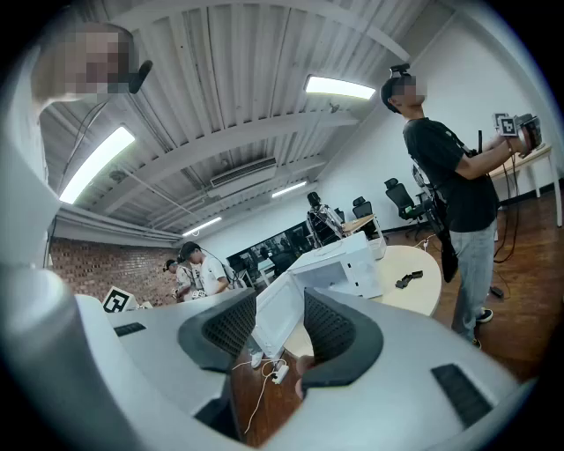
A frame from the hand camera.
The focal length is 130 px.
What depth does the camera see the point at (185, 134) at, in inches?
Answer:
about 56.1 in
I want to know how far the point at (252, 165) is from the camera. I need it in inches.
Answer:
about 100.8 in
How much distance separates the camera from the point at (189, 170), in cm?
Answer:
about 210.8 cm
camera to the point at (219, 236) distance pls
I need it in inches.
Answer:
about 174.4 in
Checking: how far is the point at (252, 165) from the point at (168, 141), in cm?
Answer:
about 156.1 cm
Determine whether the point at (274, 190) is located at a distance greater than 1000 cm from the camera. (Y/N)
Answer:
N
